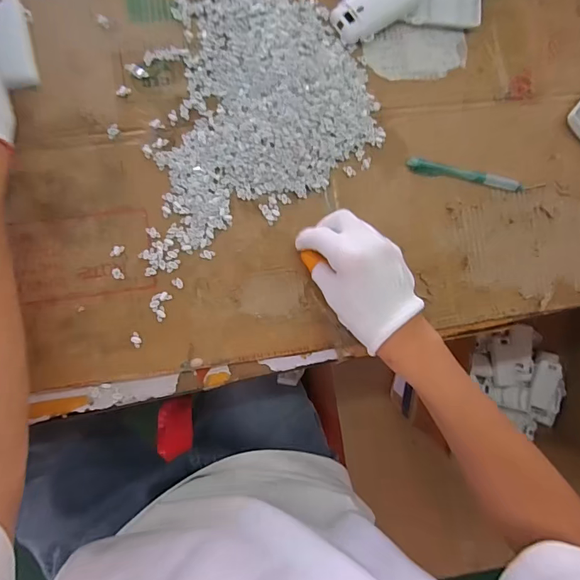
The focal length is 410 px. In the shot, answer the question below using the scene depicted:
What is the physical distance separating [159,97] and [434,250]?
0.316 metres

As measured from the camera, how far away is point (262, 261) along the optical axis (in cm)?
40.9

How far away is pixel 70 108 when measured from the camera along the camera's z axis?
14.66 inches

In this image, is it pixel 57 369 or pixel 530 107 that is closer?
pixel 57 369

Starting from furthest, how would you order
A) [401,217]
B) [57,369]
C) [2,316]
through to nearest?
[401,217] > [57,369] > [2,316]

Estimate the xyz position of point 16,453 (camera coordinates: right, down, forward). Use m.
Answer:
(-0.197, 0.117, 0.290)

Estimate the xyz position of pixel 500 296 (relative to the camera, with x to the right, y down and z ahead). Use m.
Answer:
(0.220, 0.006, 0.452)

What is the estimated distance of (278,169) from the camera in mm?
395

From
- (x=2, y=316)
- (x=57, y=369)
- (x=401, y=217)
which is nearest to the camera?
(x=2, y=316)

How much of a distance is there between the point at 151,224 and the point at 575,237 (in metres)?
0.449

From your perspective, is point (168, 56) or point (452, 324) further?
point (452, 324)

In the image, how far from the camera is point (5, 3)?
0.360m

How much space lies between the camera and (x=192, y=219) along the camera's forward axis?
0.393 metres

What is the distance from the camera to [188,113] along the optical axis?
394 mm

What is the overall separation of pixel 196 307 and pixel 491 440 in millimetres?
278

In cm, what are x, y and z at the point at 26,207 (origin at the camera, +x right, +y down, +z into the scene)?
(-23.9, -7.5, 35.8)

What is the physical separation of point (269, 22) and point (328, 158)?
0.143 meters

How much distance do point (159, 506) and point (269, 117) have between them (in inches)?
16.66

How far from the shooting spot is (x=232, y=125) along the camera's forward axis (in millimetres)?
396

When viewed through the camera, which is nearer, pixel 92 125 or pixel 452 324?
pixel 92 125

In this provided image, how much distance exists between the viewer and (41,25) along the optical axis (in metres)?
0.374

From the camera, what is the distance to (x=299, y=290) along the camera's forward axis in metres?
0.413

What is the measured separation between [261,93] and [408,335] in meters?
0.261
